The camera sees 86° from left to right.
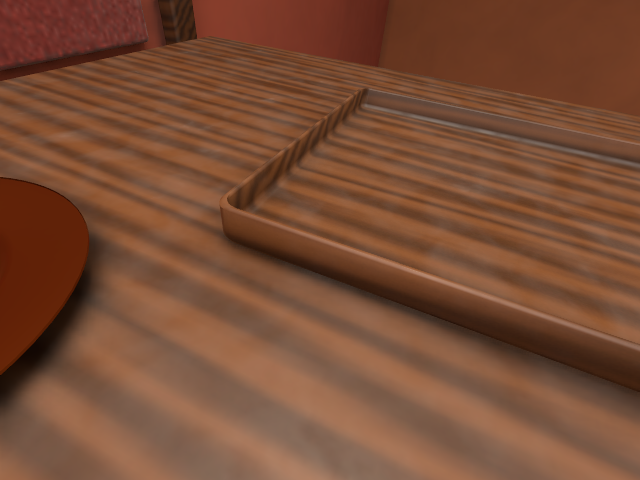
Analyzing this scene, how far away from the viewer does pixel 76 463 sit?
0.152 meters

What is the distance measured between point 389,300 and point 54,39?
32.24 inches

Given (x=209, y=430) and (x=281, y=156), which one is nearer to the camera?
(x=209, y=430)

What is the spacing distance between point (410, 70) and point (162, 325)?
3.208 m

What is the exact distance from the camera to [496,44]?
257.3cm

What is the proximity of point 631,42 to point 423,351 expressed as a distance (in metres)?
3.211

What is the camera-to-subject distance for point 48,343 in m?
0.195

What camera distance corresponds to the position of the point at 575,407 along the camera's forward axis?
19.0cm

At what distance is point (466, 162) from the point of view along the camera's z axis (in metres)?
0.400

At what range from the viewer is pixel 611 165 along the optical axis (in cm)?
42.5

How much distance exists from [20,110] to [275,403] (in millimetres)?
508

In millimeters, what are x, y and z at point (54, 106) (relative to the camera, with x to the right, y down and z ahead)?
(-353, -178, 453)

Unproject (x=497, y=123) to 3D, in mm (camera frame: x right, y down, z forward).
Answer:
(241, -158, 462)

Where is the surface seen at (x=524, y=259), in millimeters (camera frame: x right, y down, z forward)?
(164, 16, 272)

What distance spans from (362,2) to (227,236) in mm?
2451

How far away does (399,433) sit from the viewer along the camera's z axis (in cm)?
17.3

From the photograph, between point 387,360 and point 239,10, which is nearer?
point 387,360

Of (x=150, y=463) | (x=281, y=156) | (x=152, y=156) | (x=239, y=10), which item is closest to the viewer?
(x=150, y=463)

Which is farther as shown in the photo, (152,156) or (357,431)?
(152,156)

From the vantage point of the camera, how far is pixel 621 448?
0.175 meters

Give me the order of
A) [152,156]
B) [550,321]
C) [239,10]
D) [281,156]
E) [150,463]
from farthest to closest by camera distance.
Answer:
[239,10] > [152,156] > [281,156] > [550,321] > [150,463]

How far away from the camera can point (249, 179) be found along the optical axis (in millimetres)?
284

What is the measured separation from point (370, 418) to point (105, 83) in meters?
0.614
